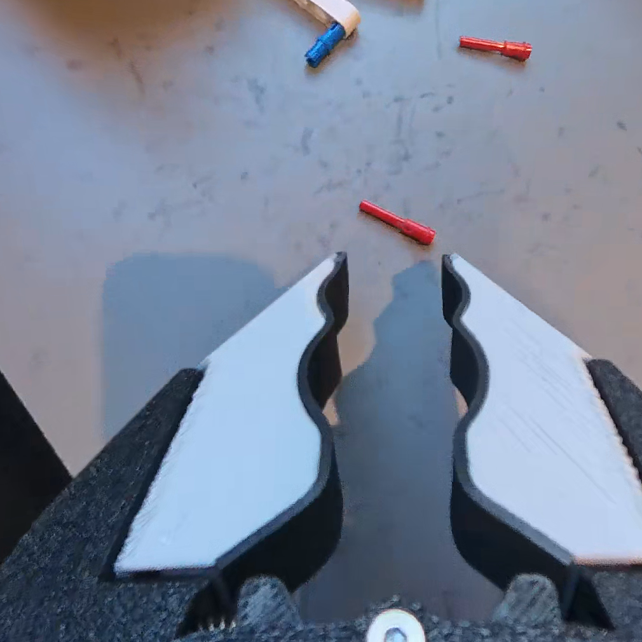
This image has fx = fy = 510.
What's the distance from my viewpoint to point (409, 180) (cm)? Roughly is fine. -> 17
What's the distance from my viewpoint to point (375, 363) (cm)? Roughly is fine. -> 16
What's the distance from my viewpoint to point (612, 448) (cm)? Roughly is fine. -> 7
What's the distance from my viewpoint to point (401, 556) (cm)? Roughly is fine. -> 15
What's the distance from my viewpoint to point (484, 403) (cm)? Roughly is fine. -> 8
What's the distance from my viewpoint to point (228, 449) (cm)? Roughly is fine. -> 8
